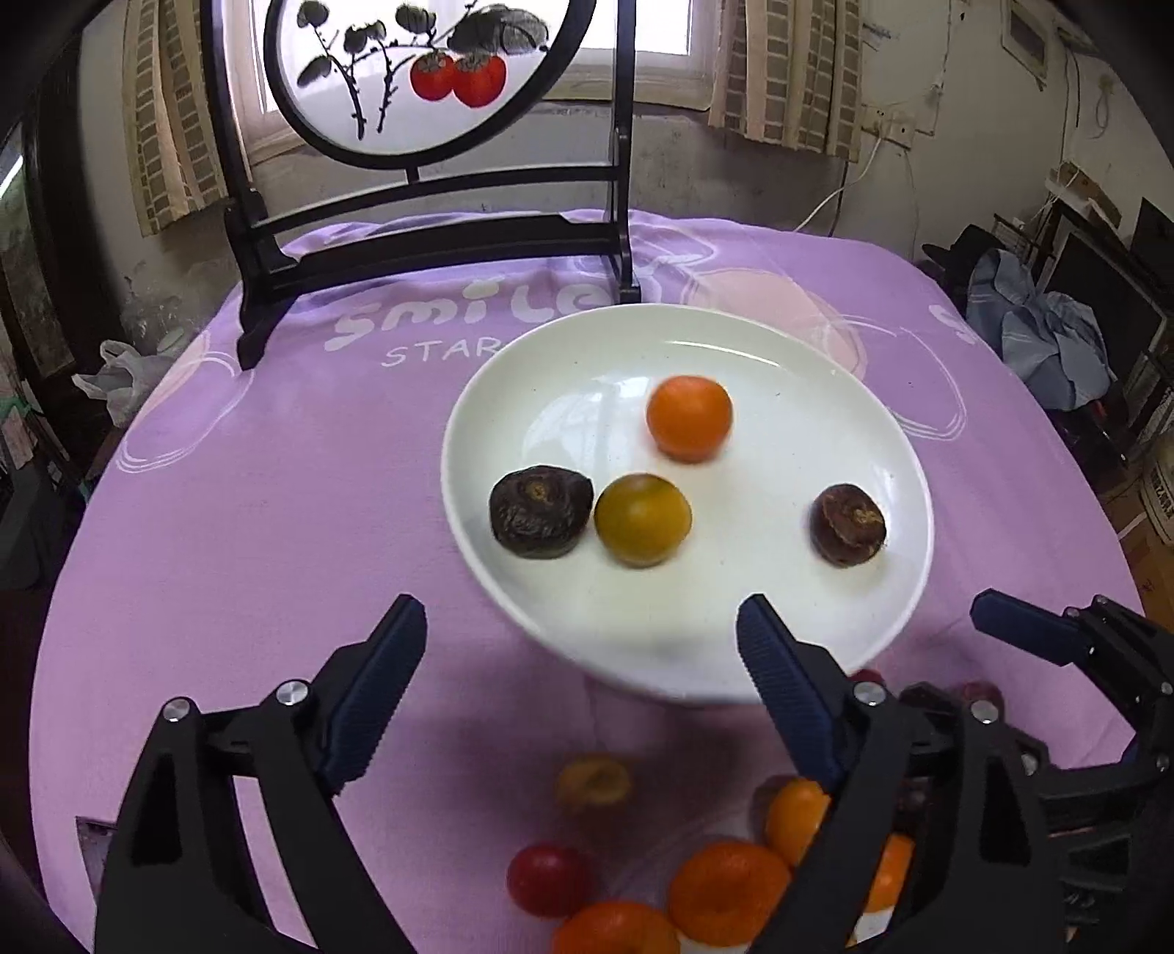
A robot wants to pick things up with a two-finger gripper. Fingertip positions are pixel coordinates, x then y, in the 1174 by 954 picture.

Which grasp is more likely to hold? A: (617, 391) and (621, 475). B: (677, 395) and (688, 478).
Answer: B

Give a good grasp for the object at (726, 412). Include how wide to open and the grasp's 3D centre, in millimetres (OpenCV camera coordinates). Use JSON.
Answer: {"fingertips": [[641, 388], [732, 487]], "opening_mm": 83, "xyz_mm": [57, -27, 241]}

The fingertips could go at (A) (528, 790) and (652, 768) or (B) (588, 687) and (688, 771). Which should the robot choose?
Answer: A

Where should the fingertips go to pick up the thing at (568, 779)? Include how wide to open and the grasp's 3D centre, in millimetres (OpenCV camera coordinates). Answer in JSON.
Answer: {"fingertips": [[558, 836], [622, 735]], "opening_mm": 47, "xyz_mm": [4, 112, 140]}

